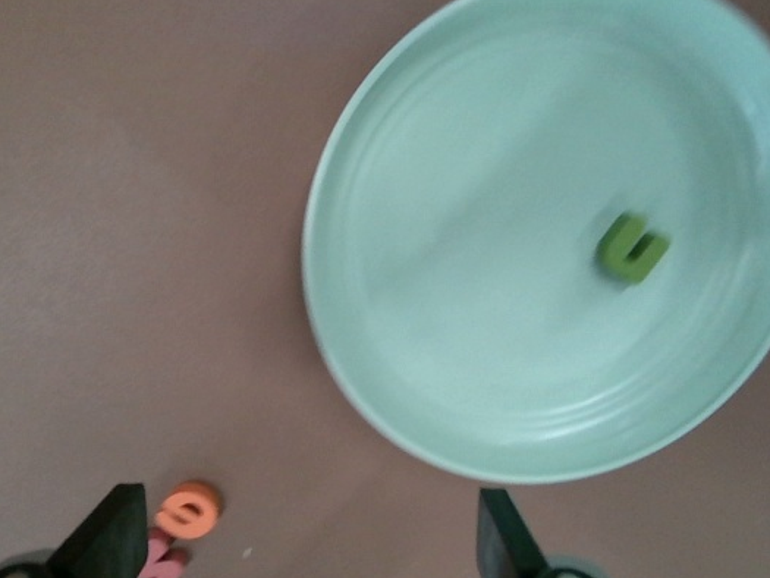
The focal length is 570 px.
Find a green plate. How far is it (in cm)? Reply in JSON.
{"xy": [470, 382], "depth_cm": 25.0}
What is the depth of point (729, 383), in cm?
23.9
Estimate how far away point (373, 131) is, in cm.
21.3
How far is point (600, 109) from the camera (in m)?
0.22
